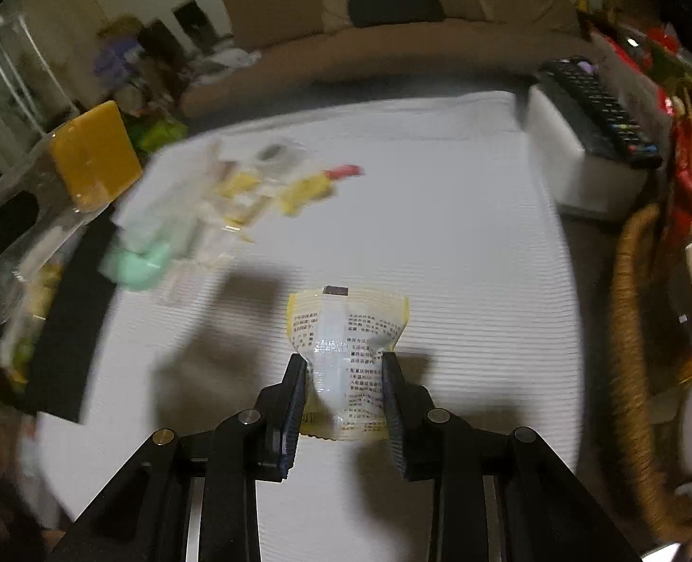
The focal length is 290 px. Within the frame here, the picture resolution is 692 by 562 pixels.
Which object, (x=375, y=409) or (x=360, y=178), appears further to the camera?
(x=360, y=178)

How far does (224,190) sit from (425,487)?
0.458 m

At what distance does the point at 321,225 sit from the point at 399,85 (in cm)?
76.7

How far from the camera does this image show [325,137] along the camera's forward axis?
0.434 m

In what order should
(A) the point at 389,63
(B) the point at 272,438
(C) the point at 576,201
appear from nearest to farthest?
1. (B) the point at 272,438
2. (C) the point at 576,201
3. (A) the point at 389,63

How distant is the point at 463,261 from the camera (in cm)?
26.8

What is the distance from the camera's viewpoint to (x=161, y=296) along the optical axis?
35.2 cm

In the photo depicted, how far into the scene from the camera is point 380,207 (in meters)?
0.329

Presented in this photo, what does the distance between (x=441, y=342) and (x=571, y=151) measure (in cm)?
22.6

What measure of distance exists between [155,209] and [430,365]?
0.455 meters

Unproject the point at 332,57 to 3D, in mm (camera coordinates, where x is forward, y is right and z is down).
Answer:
(770, -42, -746)

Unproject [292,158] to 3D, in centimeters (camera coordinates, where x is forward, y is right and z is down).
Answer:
(40.5, -7.9, -18.2)

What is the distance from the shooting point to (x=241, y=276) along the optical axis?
1.079ft

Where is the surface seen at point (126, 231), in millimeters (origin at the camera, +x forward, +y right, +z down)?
(384, -367, -83)

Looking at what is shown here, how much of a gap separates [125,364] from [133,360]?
2.1 centimetres

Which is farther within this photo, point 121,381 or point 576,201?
point 121,381

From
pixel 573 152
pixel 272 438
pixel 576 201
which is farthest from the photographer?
pixel 576 201

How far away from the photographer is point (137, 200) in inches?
21.19

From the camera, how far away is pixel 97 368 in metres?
0.321

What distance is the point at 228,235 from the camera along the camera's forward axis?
0.373 m

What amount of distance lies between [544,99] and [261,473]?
41.0 centimetres

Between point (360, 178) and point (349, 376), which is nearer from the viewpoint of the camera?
point (349, 376)

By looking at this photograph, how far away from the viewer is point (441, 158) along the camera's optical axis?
13.74 inches
